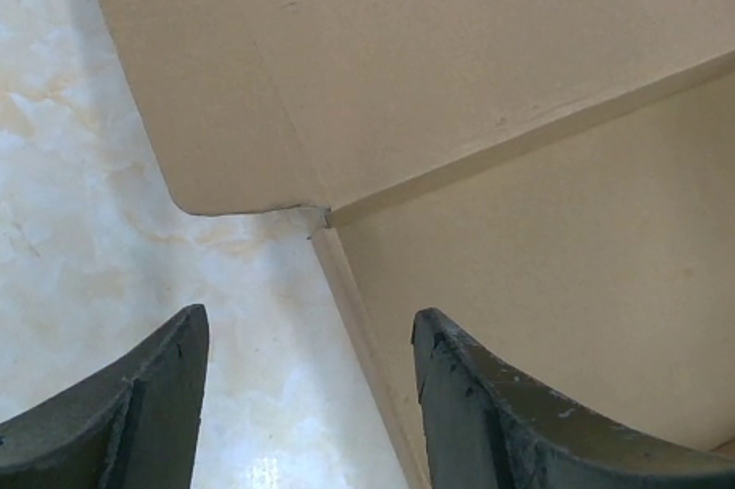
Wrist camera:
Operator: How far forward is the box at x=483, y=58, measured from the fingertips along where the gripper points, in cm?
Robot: 15.3 cm from the fingertips.
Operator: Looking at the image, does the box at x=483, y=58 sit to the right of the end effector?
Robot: yes
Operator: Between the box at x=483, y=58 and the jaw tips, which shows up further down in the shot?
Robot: The jaw tips are further down in the shot.
